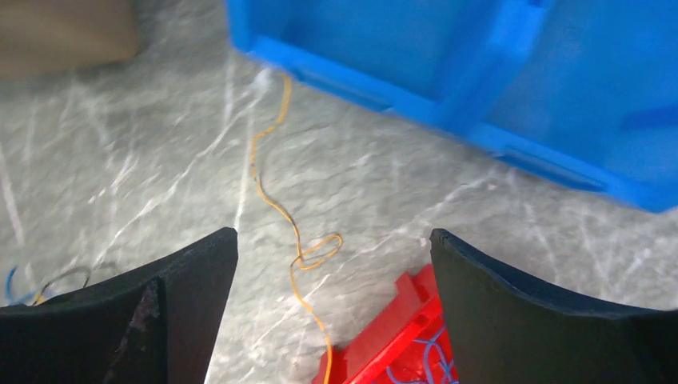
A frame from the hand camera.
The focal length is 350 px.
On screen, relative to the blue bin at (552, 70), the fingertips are lower.
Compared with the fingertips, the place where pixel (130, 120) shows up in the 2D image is higher.
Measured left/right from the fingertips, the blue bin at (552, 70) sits 17.0cm to the right.
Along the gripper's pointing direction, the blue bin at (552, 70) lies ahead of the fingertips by 16.8cm.
